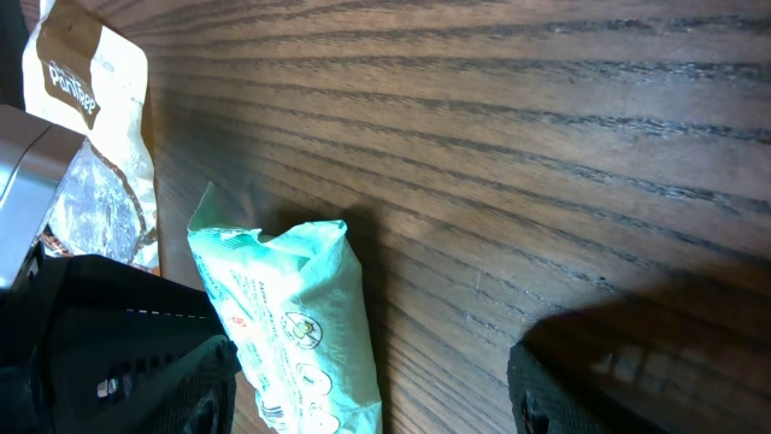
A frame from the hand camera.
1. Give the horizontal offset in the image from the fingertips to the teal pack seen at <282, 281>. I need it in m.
0.031 m to the left
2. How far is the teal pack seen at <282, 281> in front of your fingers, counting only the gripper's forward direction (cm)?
2.8 cm
